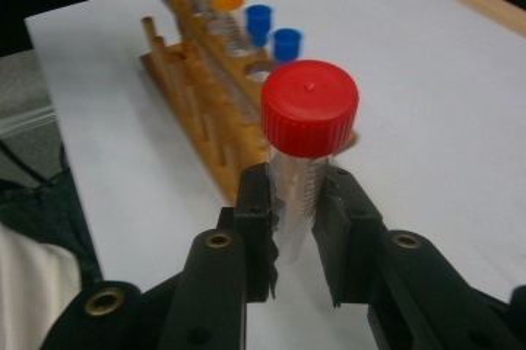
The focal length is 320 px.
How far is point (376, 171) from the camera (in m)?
0.265
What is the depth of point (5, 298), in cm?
22.3
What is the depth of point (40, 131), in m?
1.134
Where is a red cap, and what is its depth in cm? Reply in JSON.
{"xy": [309, 94], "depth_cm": 5.6}
